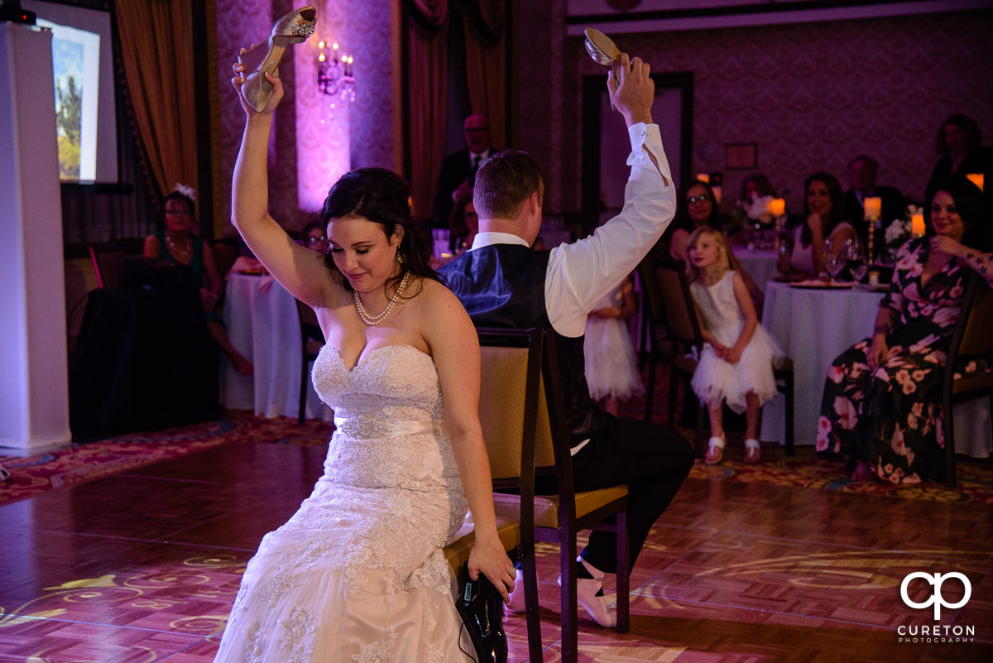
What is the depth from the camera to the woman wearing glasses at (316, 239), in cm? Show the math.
Opposite edges: (319, 220), (319, 253)
Physical size parallel to the image plane ≈ 19.2 cm
Apparent size = 253 - 220 = 33 px
Focal length ≈ 1050 px
Distance = focal length × physical size / apparent size = 1050 × 19.2 / 33 = 610.9 cm
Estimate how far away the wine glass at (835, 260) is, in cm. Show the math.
Opposite edges: (831, 244), (831, 279)
Physical size parallel to the image plane ≈ 19.2 cm
Apparent size = 279 - 244 = 35 px
Distance = focal length × physical size / apparent size = 1050 × 19.2 / 35 = 576.0 cm
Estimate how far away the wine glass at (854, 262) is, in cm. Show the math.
Opposite edges: (855, 238), (851, 281)
Physical size parallel to the image plane ≈ 23.4 cm
Apparent size = √((855 - 851)² + (281 - 238)²) = 43 px
Distance = focal length × physical size / apparent size = 1050 × 23.4 / 43 = 571.4 cm
